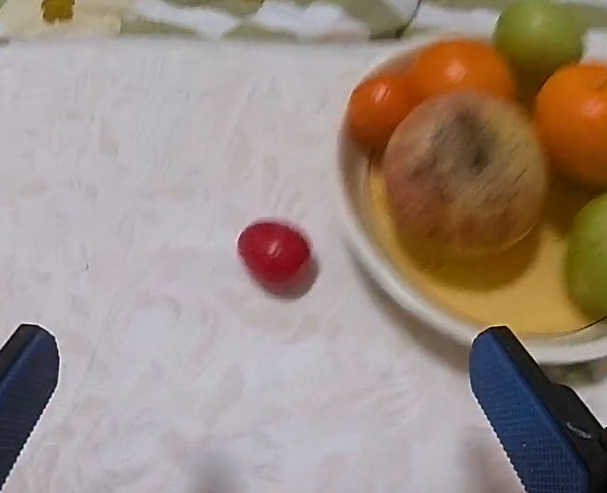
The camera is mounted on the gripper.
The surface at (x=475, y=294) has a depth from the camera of 214 millimetres.
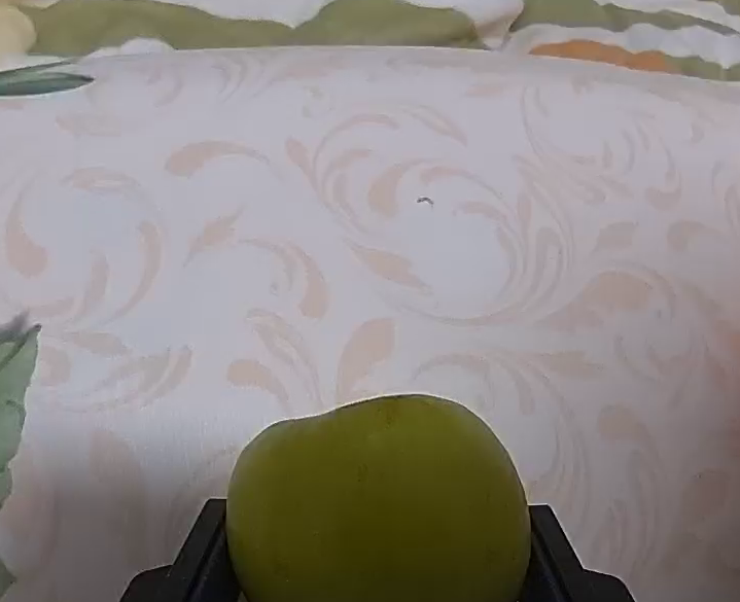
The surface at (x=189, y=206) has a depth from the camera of 155 millimetres.
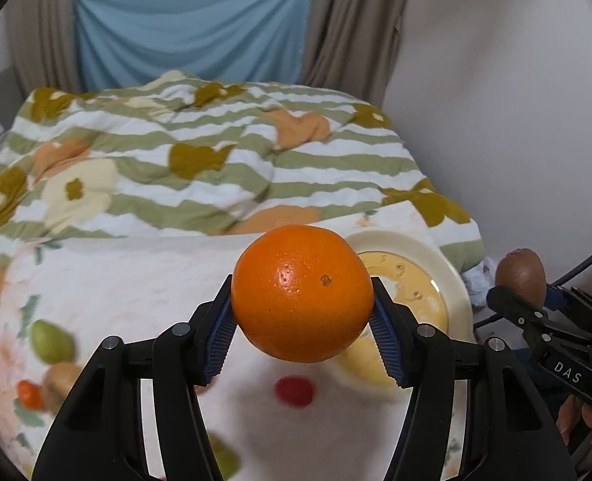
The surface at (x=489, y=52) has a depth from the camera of 459 millimetres.
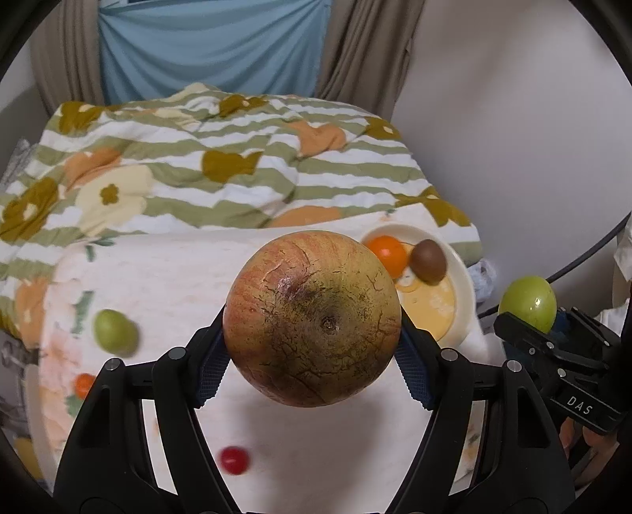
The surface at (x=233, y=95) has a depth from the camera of 952 millimetres.
